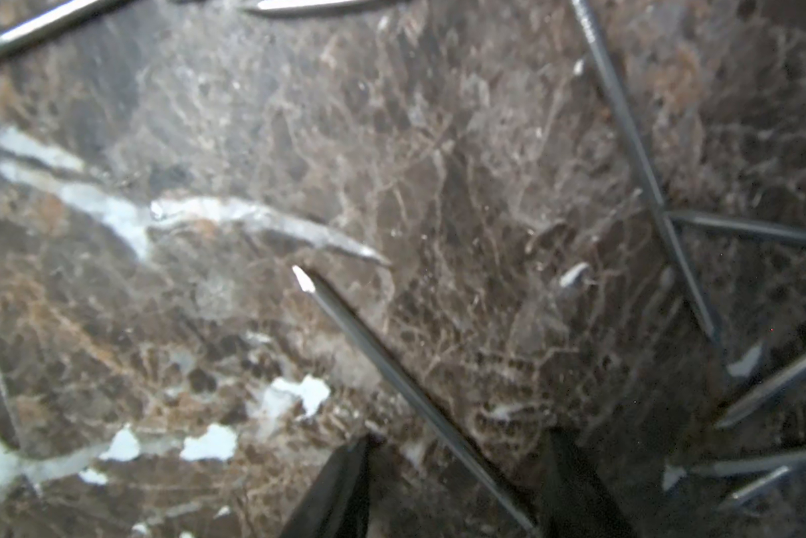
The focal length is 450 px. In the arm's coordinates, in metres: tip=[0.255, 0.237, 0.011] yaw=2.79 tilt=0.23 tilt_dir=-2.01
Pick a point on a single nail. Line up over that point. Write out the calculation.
Single nail: at (418, 402)
Going straight down, the gripper lands at: (452, 455)
Gap right in the image ≈ -0.007 m
Gap up in the image ≈ 0.013 m
Image right, in the arm's axes = (cos(yaw), sin(yaw)) = (cos(2.79), sin(2.79)) = (-0.939, 0.344)
Image up, in the arm's axes = (-sin(yaw), cos(yaw)) = (-0.344, -0.939)
Move = gap right × image right + gap up × image up = -0.007 × (-0.939, 0.344) + 0.013 × (-0.344, -0.939) = (0.002, -0.015) m
New position = tip + move = (0.255, 0.237) + (0.002, -0.015) = (0.257, 0.222) m
Distance to move = √(0.002² + (-0.015)²) = 0.015 m
Lined up already (within 0.02 m)? 0.015 < 0.02, so yes
